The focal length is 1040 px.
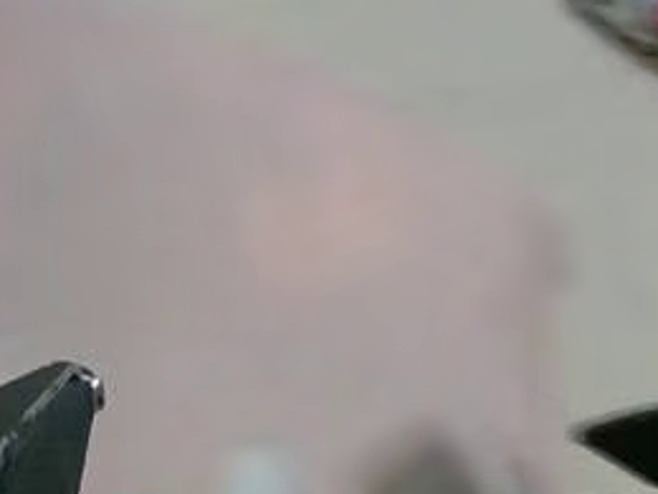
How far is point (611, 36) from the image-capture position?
3.109 feet

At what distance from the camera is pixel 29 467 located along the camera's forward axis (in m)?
0.092

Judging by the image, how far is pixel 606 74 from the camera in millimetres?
894

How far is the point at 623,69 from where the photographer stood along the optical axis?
915 millimetres
